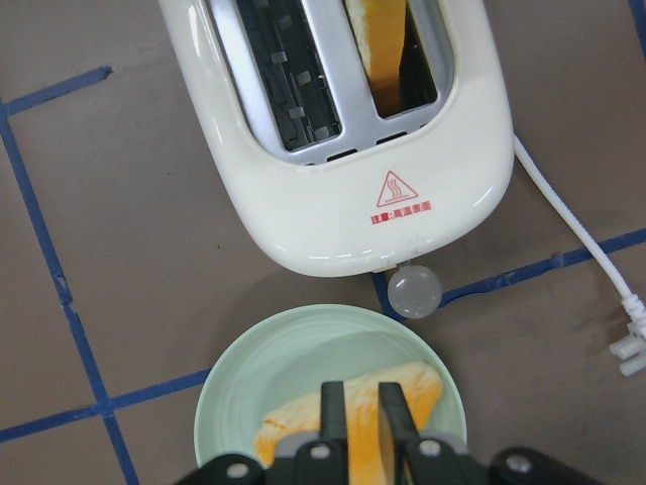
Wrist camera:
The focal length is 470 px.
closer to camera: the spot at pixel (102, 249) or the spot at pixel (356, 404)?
the spot at pixel (356, 404)
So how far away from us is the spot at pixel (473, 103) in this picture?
18.8 cm
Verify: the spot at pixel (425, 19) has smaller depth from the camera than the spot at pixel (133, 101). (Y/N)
Y
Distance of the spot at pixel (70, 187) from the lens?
35.5 cm
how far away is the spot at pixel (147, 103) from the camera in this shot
34.9 cm
